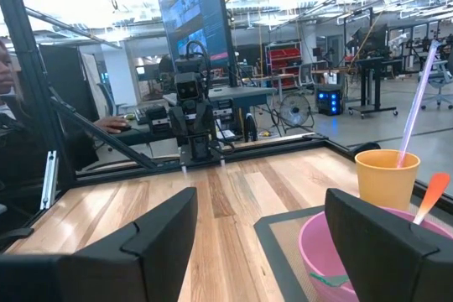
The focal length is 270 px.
What left-right and up-down translation of the end effector aligns it with the slim purple utensil at (423,80), leaving depth alone? [centimetres] Positive means right and down.
[25.3, -1.7]
Give the along-axis distance from the fingertip plane to the cup at (385,180). [centimetres]
23.2
Along the direction of approach, how far does the slim purple utensil at (423,80) lie ahead of the tips? [centimetres]
30.1
how far ahead along the gripper direction is the orange-handled utensil at (439,180)
[centimetres]
18.8
need to line up on the bowl at (320,256), how much each way
[centimetres] Positive means right and down.
[8.7, 16.7]
For the orange-handled utensil at (439,180), what's the left/right correction for the gripper? [centimetres] Positive means right.
22.6
